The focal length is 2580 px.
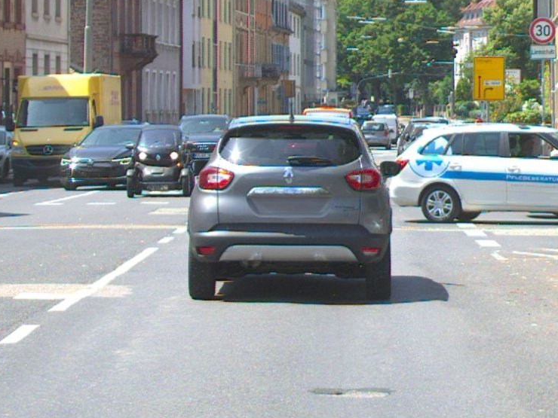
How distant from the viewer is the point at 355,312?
2091 centimetres

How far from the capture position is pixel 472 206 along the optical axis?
39130 millimetres

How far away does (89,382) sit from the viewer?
15.4m

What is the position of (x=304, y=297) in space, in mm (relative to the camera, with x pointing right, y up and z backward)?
(219, -760, -22527)

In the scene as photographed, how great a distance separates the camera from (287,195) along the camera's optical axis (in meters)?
21.3

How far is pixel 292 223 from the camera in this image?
2128cm

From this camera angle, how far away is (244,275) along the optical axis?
21.9 m

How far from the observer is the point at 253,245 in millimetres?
21294

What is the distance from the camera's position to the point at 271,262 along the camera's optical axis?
2125 centimetres

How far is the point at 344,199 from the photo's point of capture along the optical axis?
69.9 ft
